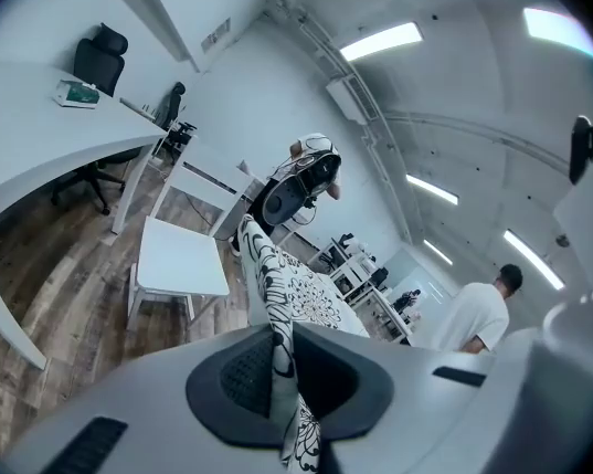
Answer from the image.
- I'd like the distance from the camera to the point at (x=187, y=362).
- I'd estimate 51 millimetres.
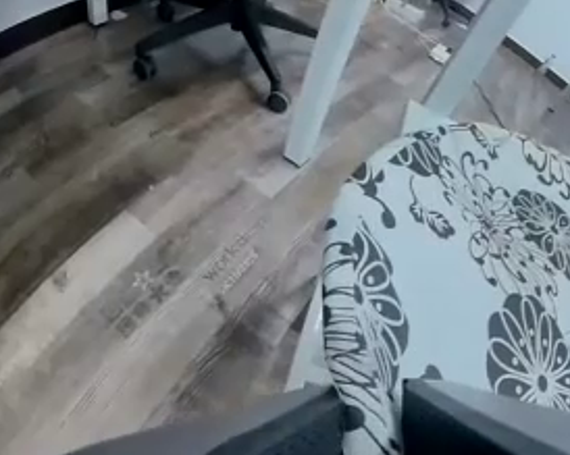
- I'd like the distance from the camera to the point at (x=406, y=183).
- I'd estimate 159 millimetres.
